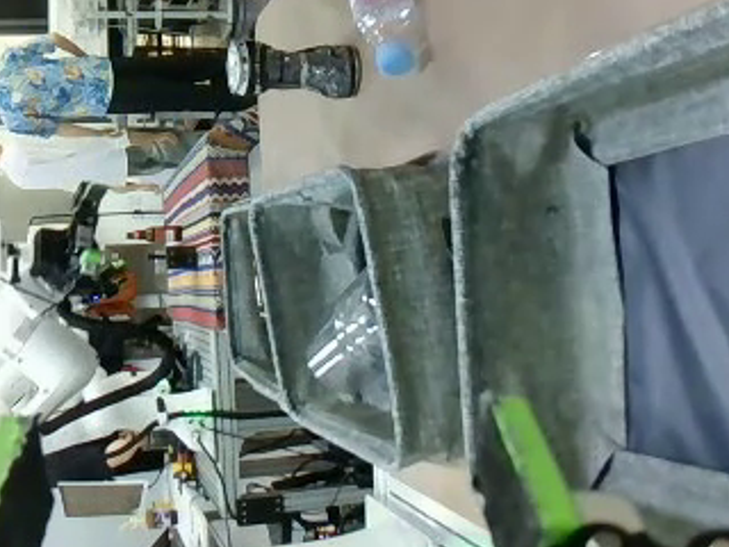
- depth from camera for the spot at (51,358)
Answer in a sentence.
- It's roughly 106.1 centimetres from the lens.
- Checking: how far is the spot at (431,286) from my camera right now? Answer in a sentence.
- I'd say 55.5 centimetres.
- Tell me the distance between the camera and the spot at (541,393). Answer in a sentence.
- The depth is 46.9 centimetres.
- How far off is the spot at (85,51) from whoever took this picture? Tell me briefly.
- Around 396.3 centimetres.
- How much farther into the scene does the spot at (329,340) lie than the spot at (388,322)? Tell me briefly.
- 21.5 centimetres, approximately.
- distance from camera to the spot at (320,142)? Tell me briefly.
- 95.0 centimetres from the camera.
